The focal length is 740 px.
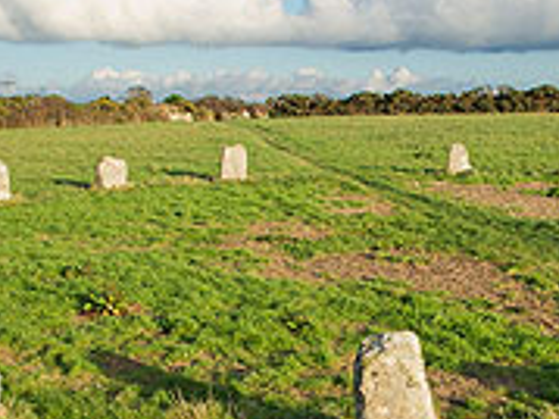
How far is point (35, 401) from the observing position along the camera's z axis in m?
9.07

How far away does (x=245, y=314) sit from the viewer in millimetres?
11509

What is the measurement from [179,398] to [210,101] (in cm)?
7746

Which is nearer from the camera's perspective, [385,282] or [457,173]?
[385,282]

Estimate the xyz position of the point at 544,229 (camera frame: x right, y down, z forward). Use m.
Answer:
(5.92, 0.48, 15.81)

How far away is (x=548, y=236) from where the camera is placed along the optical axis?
15.2 meters

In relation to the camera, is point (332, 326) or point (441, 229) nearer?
point (332, 326)

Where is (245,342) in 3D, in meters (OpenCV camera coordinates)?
(-0.33, 1.76, 10.49)

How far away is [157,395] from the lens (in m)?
8.79

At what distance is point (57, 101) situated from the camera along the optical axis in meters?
75.6

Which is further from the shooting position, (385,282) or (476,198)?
(476,198)

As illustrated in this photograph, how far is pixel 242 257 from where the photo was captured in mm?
15549

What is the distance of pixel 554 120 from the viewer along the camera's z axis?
5925 cm

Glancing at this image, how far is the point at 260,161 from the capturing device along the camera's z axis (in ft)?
117

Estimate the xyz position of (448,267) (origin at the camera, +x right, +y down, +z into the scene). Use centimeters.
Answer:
(318, 110, 1369)

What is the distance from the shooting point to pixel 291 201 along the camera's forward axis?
21694 millimetres

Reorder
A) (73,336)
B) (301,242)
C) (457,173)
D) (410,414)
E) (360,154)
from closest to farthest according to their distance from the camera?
(410,414) < (73,336) < (301,242) < (457,173) < (360,154)

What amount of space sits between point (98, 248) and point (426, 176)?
39.2 feet

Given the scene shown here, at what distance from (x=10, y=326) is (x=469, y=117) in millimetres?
63034

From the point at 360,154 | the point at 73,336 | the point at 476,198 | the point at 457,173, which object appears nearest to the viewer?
the point at 73,336

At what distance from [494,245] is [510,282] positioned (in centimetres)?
271

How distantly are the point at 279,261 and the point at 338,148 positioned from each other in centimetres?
2509

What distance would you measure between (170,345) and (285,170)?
20763 mm
